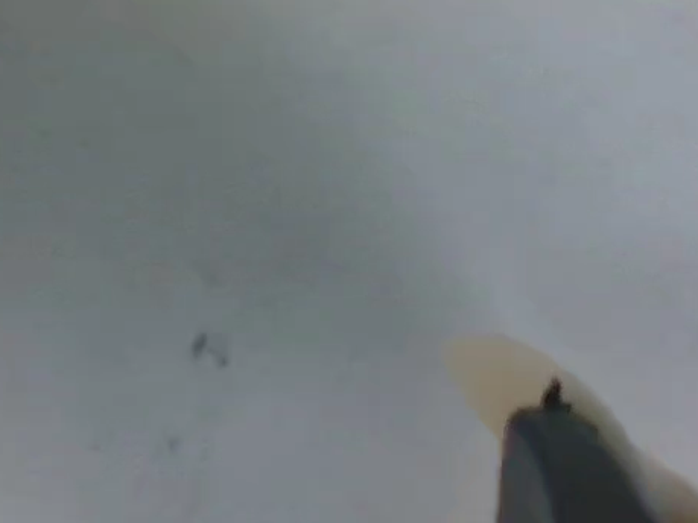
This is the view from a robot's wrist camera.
Between the surface at [297, 123] and the cream dumpling seen at [502, 377], how far is it in millimeters? Roughly is fine. Digits only.
38

The cream dumpling seen at [502, 377] — depth in millimeters? Roughly is fine. Digits only.
159

What distance is there between the surface at [295, 280] and the surface at [272, 209] in millimeters? Roughly is fine. Digits only.
9

